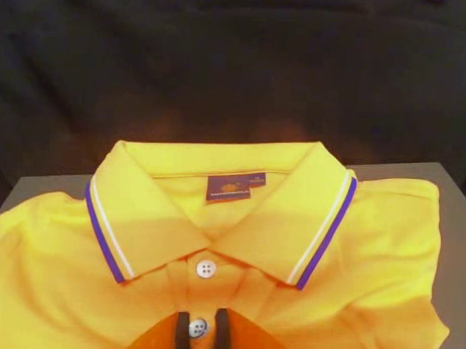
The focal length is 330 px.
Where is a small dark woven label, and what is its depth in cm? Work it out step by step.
Position in the image: (236, 186)
Edges: (207, 189), (264, 185)
Size in pixels = sqrt((264 - 207)^2 + (189 - 185)^2) = 57 px
Actual size ≈ 4.0 cm
Depth = focal length * actual size / size in pixels = 330 * 4.0 / 57 = 23.2 cm
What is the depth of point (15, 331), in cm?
13.5
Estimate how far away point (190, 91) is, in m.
0.623
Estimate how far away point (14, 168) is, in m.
0.620
